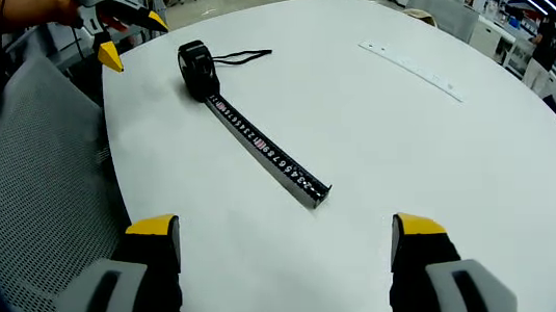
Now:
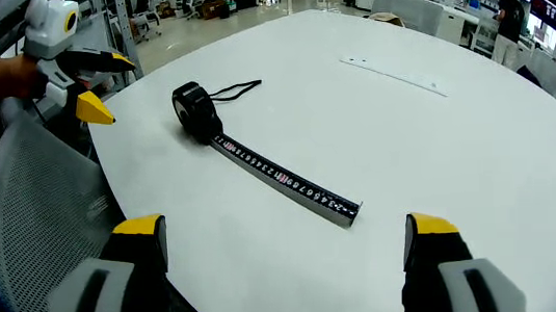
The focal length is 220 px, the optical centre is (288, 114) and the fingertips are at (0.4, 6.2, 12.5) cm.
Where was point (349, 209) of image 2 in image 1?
[317, 189]
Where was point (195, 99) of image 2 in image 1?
[196, 56]
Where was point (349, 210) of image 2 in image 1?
[317, 191]
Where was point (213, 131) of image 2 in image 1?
[210, 90]
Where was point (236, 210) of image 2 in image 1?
[209, 167]
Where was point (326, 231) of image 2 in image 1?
[292, 210]
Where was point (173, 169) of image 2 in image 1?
[166, 120]
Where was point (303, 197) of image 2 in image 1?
[275, 167]
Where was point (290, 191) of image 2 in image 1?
[263, 159]
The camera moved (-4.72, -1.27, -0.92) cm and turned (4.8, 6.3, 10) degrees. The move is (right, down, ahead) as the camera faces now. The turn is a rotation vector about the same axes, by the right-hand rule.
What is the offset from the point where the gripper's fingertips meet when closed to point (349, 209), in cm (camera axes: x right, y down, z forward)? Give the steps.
Match in image 1: (317, 189)
Lens distortion: too large to triangulate
Depth by eye: about 22.7 cm
Right of the camera: about 6.9 cm
Down from the camera: about 10.7 cm
From the fingertips = (right, down, depth) - fingertips = (6.9, 10.7, 22.7) - (0.4, 6.2, 12.5) = (6.5, 4.5, 10.2) cm
If I closed now, would that point be between the fingertips? no
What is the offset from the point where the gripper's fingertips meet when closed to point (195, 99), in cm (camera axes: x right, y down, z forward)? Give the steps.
Match in image 1: (196, 56)
Lens distortion: too large to triangulate
Depth by eye: about 30.6 cm
Right of the camera: about -13.7 cm
Down from the camera: about -2.3 cm
From the fingertips = (right, down, depth) - fingertips = (-13.7, -2.3, 30.6) - (0.4, 6.2, 12.5) = (-14.1, -8.5, 18.1) cm
If I closed now, would that point be between the fingertips? no
